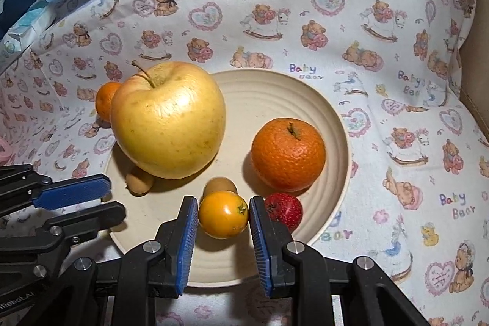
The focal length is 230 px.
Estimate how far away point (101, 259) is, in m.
0.157
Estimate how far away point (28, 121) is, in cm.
39.3
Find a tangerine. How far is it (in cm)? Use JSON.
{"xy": [288, 154], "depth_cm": 13.1}
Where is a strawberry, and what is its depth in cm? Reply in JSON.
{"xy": [284, 207], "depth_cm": 12.5}
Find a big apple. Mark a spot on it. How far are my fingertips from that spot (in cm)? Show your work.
Where the fingertips would meet: at (225, 206), depth ≈ 12.9 cm
Big apple: at (168, 120), depth ≈ 13.7 cm
Ahead = object depth − fingertip depth = 13.7 − 12.9 = 0.8 cm
Right of the fingertips ≈ -3.4 cm
Down from the fingertips ≈ -5.0 cm
Distance = √(ahead² + right² + down²) = √(0.8² + (-3.4)² + (-5.0)²) = 6.1 cm
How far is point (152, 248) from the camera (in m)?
0.077
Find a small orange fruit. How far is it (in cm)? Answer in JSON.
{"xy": [223, 216], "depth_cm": 11.2}
